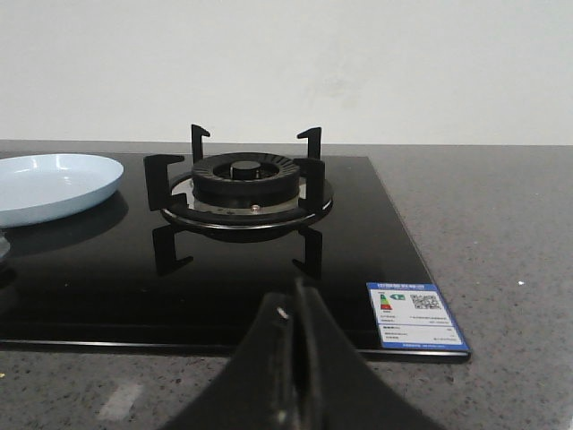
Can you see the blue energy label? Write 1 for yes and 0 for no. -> 1
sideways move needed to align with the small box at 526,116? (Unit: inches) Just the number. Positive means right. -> No small box visible
